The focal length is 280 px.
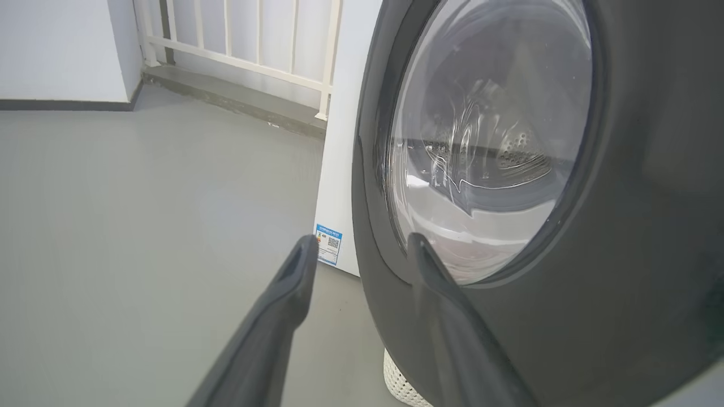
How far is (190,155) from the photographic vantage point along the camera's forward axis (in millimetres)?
1101

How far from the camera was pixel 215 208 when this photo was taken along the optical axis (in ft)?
2.847

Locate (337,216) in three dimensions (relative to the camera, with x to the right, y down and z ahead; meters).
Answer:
(-0.063, -0.005, 0.645)

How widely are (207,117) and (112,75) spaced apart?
0.425 m

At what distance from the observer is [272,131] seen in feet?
4.687

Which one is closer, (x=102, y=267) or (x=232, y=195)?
(x=102, y=267)

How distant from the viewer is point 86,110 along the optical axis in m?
1.236

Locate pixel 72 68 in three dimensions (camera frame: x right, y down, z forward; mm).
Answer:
(-1297, -669, 1129)

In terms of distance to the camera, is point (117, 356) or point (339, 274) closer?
point (117, 356)

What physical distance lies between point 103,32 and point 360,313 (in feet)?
5.194

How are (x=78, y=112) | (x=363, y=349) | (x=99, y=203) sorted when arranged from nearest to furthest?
(x=363, y=349), (x=99, y=203), (x=78, y=112)

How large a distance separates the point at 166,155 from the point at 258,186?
419 mm

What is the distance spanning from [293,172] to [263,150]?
22.6 centimetres

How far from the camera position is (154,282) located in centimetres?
61.4

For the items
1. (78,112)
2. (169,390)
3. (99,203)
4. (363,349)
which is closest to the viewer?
(169,390)

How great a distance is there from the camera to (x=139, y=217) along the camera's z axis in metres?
0.769

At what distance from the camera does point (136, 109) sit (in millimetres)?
1375

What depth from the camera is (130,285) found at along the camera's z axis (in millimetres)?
597

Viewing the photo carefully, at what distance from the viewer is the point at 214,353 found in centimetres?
52.4

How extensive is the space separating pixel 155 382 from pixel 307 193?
716mm

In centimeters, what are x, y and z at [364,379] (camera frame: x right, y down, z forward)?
(0.0, 32.1, 54.4)

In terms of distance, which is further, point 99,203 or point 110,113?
point 110,113

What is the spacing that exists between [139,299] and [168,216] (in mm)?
303
